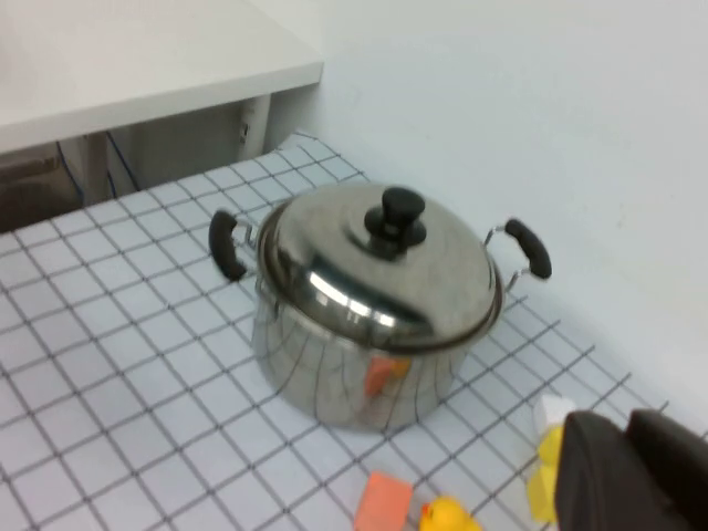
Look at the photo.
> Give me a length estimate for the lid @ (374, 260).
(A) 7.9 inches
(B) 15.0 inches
A
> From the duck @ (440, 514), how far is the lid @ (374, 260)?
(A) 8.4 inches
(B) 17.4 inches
A
